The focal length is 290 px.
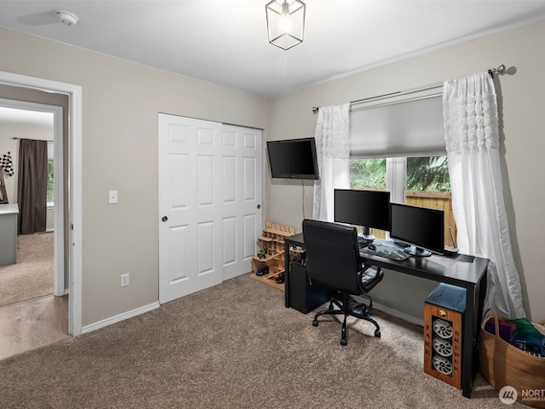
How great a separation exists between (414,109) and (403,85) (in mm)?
254

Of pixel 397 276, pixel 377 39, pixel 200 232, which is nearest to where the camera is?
pixel 377 39

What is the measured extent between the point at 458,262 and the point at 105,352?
2.73m

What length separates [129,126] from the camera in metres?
2.76

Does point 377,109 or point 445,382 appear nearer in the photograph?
point 445,382

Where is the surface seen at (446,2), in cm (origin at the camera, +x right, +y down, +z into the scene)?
(108, -125, 178)

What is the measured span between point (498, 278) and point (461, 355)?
677 mm

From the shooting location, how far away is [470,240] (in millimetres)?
2213

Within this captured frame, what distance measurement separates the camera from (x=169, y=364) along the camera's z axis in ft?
6.99

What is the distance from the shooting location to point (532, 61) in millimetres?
1969

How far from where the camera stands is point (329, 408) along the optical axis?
1703 millimetres

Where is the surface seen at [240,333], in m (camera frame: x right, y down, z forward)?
(-0.27, 1.11, 2.52)

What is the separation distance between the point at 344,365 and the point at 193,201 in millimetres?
2219

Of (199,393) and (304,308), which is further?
(304,308)

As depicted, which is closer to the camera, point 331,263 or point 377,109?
point 331,263

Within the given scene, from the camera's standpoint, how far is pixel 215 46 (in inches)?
95.0

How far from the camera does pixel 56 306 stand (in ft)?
10.3

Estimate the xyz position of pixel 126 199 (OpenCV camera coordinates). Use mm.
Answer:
(-1359, -45, 2782)

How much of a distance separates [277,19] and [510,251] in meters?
2.21

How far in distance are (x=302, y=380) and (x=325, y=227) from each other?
108 cm

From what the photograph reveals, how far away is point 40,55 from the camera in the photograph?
2.28 meters

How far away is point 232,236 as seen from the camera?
3.77 meters

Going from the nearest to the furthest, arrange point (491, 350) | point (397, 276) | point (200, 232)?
1. point (491, 350)
2. point (397, 276)
3. point (200, 232)
